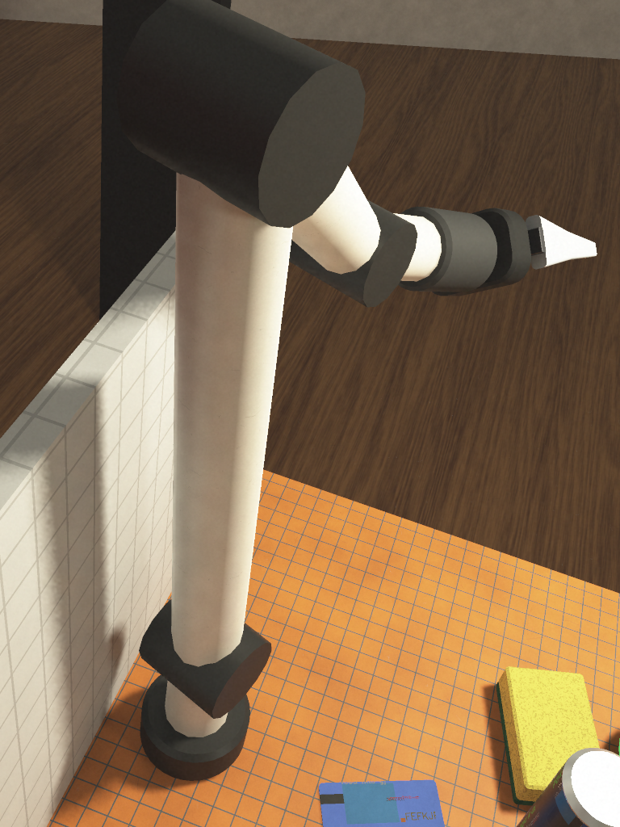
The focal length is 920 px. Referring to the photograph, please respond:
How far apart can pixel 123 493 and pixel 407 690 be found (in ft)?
1.032

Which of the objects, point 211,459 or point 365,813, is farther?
point 365,813

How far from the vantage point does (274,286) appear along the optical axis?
352mm

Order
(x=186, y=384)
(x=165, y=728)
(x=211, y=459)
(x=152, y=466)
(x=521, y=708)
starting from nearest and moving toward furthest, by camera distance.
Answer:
1. (x=186, y=384)
2. (x=211, y=459)
3. (x=152, y=466)
4. (x=165, y=728)
5. (x=521, y=708)

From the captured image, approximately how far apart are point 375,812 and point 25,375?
1.476 m

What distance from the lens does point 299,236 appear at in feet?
1.404

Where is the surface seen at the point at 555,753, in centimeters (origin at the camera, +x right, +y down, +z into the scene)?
(17.6, 24.5, 66.3)

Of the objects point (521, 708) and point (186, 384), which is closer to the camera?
point (186, 384)

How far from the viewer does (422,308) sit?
2326 millimetres

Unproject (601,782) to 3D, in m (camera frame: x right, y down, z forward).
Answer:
(0.170, 0.215, 0.537)

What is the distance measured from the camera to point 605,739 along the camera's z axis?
0.710m

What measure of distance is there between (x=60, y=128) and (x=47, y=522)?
2.509 meters

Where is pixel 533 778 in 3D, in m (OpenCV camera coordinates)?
(0.157, 0.256, 0.646)

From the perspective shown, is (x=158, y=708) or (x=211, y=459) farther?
(x=158, y=708)

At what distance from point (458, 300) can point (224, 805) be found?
1.893 metres

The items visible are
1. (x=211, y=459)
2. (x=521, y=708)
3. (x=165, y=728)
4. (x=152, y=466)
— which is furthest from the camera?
(x=521, y=708)

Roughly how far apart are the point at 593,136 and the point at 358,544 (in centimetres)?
284.5

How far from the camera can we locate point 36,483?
38.6 cm

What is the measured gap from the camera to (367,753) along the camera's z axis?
66.9cm

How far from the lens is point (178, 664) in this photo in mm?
562

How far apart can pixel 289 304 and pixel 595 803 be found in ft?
5.916

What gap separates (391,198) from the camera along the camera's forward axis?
2.704 m

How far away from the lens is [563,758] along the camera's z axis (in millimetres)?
661
